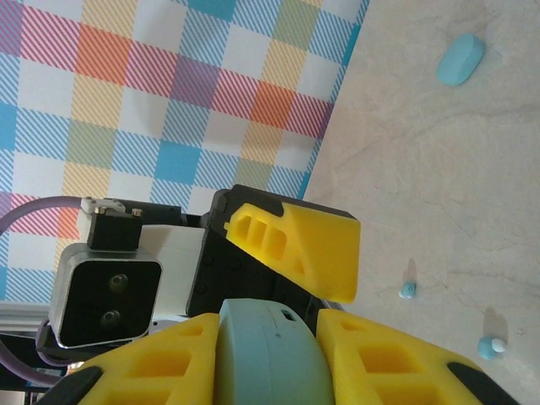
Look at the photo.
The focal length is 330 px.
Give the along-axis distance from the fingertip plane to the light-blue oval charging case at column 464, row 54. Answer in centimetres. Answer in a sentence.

Measured along the approach axis, the fingertips are short of the light-blue oval charging case at column 464, row 54 by 36.8 cm.

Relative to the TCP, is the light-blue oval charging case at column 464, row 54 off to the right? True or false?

True

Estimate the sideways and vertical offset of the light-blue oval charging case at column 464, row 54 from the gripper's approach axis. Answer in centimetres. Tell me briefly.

Go 23.6 cm right and 5.9 cm up.

